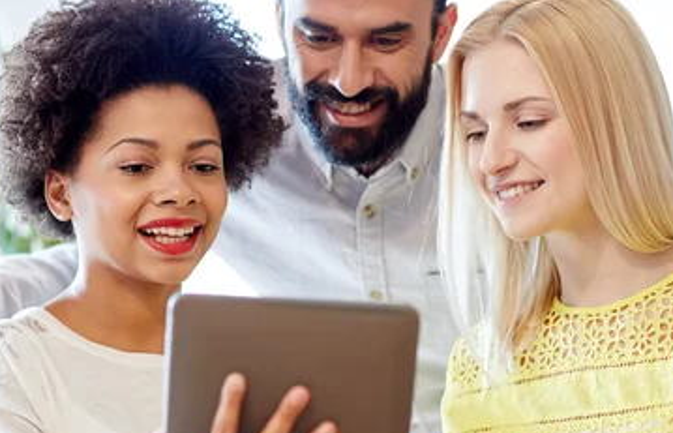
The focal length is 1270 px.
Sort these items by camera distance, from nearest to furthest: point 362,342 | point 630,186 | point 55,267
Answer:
point 362,342, point 630,186, point 55,267

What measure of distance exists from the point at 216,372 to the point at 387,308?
0.15 metres

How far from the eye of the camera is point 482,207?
1544 mm

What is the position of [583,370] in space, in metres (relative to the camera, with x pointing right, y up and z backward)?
(0.28, -0.17, -1.42)

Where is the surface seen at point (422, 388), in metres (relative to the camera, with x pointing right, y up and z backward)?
(0.13, -0.27, -1.97)

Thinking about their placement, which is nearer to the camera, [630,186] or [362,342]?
[362,342]

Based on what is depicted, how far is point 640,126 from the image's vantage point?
1.40m

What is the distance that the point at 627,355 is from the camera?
140 centimetres

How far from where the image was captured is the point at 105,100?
55.5 inches

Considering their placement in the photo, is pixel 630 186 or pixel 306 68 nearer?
pixel 630 186

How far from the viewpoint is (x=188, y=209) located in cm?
137

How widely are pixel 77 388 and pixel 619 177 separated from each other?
0.63 metres

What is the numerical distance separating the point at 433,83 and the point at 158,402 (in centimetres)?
94

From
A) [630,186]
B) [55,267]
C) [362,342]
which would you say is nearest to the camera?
[362,342]

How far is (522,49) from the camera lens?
1432 millimetres

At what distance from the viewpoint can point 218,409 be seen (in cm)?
107

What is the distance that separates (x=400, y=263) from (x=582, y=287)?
0.56 m

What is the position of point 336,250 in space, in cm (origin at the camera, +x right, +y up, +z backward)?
(0, -5, -204)

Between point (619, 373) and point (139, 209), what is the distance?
0.55 meters

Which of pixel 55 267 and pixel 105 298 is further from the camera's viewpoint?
pixel 55 267

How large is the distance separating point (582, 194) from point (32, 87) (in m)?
0.63

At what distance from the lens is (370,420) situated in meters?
1.09

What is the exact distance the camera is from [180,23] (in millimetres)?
1477
